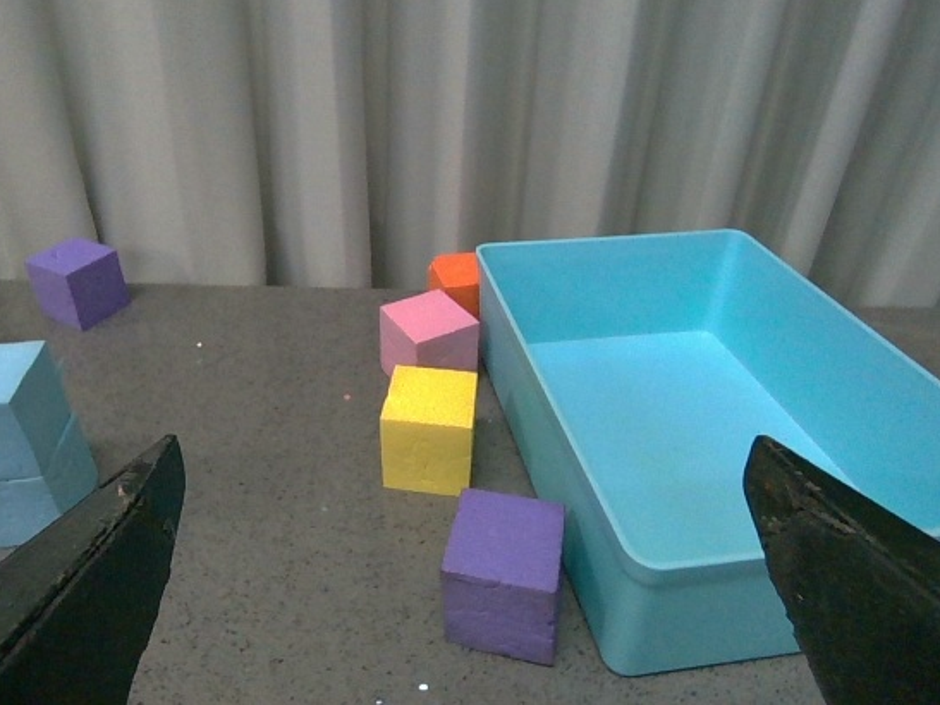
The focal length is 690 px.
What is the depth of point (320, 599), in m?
0.395
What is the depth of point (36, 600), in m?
0.067
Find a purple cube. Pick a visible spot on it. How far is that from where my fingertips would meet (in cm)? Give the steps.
Where the fingertips would meet: at (448, 454), depth ~ 10.0 cm
Purple cube: at (502, 571), depth ~ 33.9 cm
Forward = object depth - fingertip depth = 33.9 - 10.0 = 23.9 cm
Right of the fingertips ~ 4.6 cm
Down from the fingertips ~ 11.2 cm
Distance = sqrt(forward**2 + right**2 + down**2) = sqrt(23.9**2 + 4.6**2 + 11.2**2) = 26.8 cm
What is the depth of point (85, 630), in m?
0.073
